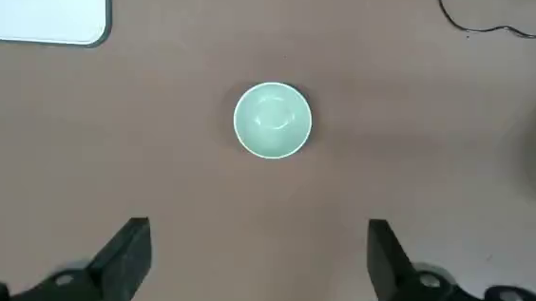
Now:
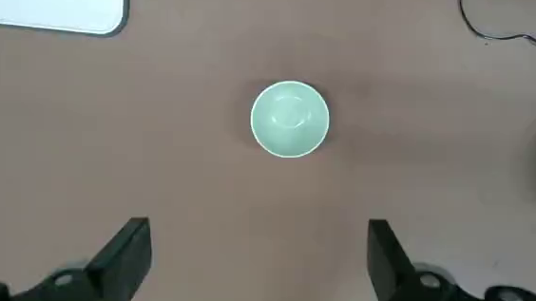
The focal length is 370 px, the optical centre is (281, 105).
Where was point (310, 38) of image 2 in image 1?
[290, 39]
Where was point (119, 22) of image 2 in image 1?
[103, 31]
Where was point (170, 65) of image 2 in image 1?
[154, 71]
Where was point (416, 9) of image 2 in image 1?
[395, 5]
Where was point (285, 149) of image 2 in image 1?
[270, 150]
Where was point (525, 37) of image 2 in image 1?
[506, 28]
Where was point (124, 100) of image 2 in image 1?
[111, 108]
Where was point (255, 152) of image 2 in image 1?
[241, 154]
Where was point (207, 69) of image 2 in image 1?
[190, 74]
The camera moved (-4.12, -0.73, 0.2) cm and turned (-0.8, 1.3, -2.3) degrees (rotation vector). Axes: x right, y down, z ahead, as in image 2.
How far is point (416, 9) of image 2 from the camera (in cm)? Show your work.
Match in image 1: (395, 5)
Lens distortion: small
Corrected for the turn = (395, 5) rotated by (0.8, -1.3, 2.3) degrees = (390, 5)
Parallax in x = 390 − 416 = -26 px
Pixels from centre = 390 − 281 = 109 px
Depth = (focal length × move right − pixels from centre × move ahead) / parallax = (370 × (-4.12) − 109 × 0.2) / (-26) = (-1524.4 − 21.8) / (-26) = -1546.2 / (-26) = 59.5 cm
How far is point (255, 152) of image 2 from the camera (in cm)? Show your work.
Match in image 1: (241, 154)
Lens distortion: small
Corrected for the turn = (241, 154) rotated by (0.8, -1.3, 2.3) degrees = (231, 147)
Parallax in x = 231 − 255 = -24 px
Pixels from centre = 231 − 281 = -50 px
Depth = (focal length × move right − pixels from centre × move ahead) / parallax = (370 × (-4.12) − (-50) × 0.2) / (-24) = (-1524.4 − (-10)) / (-24) = -1514.4 / (-24) = 63.1 cm
